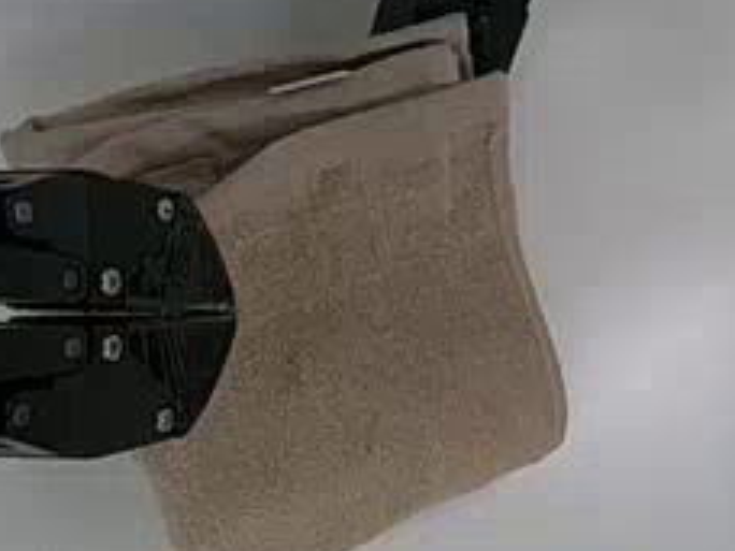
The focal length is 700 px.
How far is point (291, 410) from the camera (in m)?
0.263
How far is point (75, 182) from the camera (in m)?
0.141
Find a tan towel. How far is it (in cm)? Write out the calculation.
Pixel: (388, 401)
Opposite edges: (245, 91), (420, 507)
Apparent size = sqrt((420 - 245)**2 + (507 - 91)**2) = 451 px
Actual size ~ 17.7 cm
Depth = focal length * actual size / apparent size = 700 * 17.7 / 451 = 27.5 cm
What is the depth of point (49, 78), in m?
0.248
